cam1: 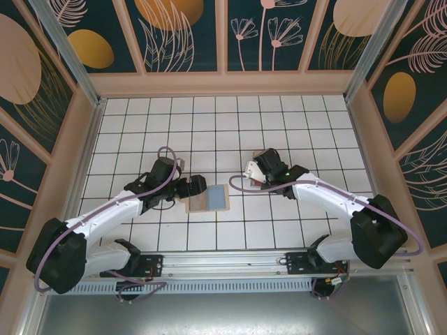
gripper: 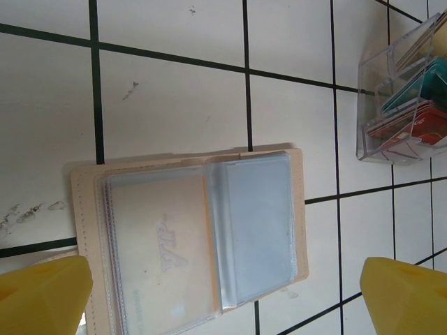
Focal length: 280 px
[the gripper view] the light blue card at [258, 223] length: 98mm.
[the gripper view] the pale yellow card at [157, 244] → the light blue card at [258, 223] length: 72mm.
